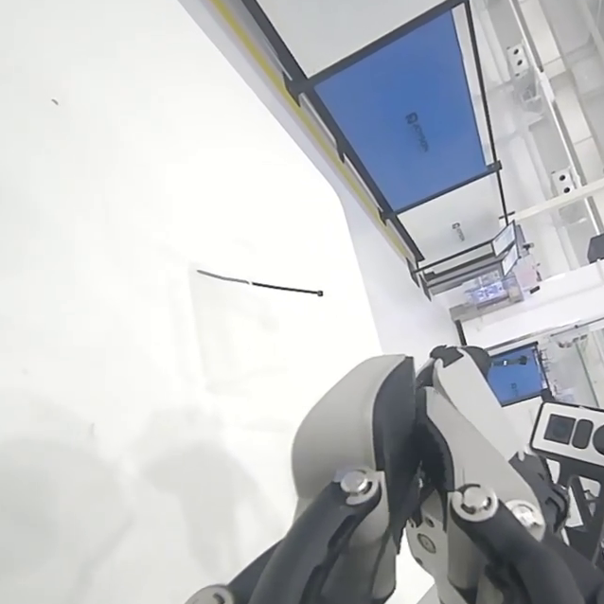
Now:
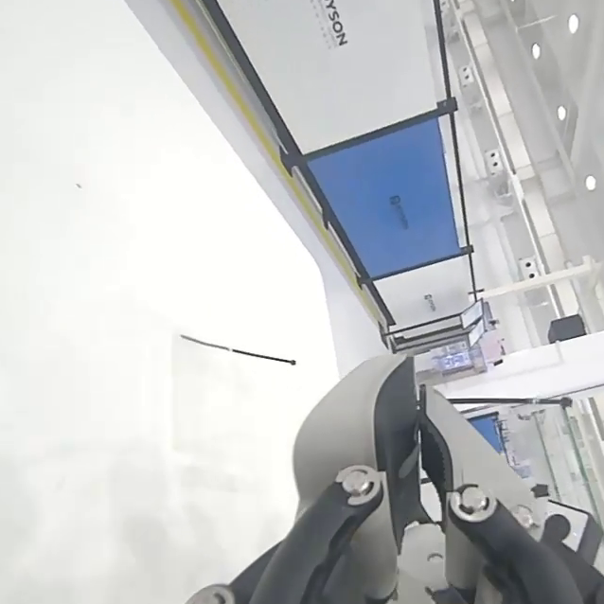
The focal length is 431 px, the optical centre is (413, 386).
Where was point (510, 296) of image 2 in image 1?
[544, 216]
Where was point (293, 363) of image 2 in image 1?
[320, 293]
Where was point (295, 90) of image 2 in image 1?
[292, 1]
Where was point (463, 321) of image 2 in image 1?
[495, 248]
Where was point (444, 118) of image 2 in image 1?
[459, 10]
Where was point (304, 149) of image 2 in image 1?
[309, 71]
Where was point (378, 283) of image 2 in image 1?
[402, 216]
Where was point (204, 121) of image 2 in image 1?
[187, 22]
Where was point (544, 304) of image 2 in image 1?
[582, 220]
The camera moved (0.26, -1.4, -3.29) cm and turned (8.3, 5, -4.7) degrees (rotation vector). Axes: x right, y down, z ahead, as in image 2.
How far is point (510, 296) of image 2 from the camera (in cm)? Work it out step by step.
Match in image 1: (544, 216)
Lens distortion: small
Without the rotation = (544, 216) rotated by (-8.3, -5, 4.7) degrees = (509, 297)
Shift in x = 509 - 510 = -1 px, too small to triangulate
Depth by eye ≈ 456.9 cm
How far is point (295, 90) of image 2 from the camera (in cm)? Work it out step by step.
Match in image 1: (292, 1)
Lens distortion: too large to triangulate
Depth by eye ≈ 205.4 cm
